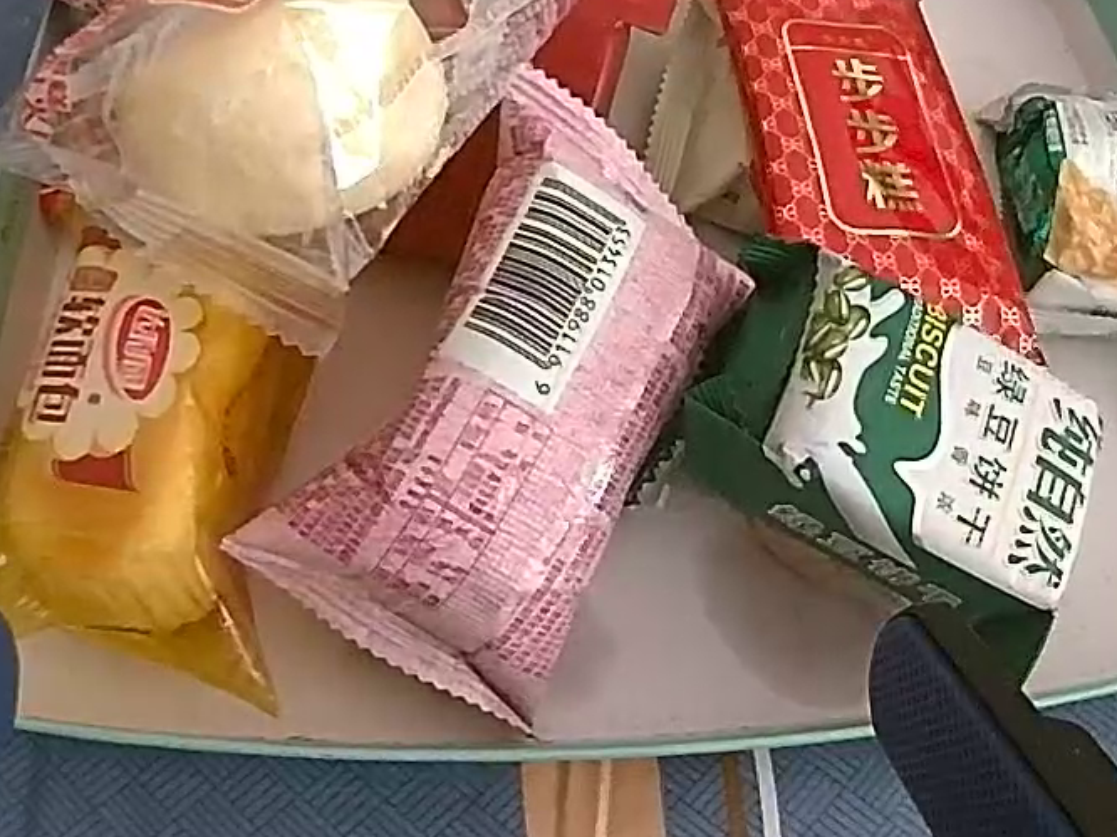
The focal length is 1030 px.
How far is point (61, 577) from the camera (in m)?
0.157
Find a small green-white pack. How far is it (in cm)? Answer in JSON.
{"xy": [1114, 195], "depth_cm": 20.1}
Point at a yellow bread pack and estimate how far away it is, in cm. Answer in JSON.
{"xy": [124, 463], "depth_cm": 15.7}
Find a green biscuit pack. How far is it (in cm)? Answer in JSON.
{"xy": [938, 447], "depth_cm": 14.9}
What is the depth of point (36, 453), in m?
0.159
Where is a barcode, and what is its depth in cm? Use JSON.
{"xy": [549, 272], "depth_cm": 16.8}
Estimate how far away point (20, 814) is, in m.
0.170
